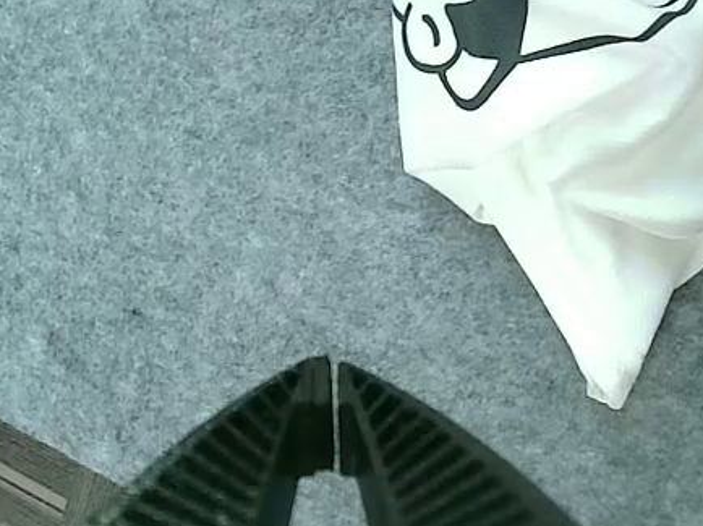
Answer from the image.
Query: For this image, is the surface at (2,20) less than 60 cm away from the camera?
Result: yes
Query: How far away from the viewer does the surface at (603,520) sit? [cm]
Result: 26.6
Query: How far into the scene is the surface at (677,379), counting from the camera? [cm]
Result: 25.3
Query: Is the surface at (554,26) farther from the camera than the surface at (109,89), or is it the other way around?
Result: surface at (109,89)
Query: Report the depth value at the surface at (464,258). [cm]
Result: 27.4
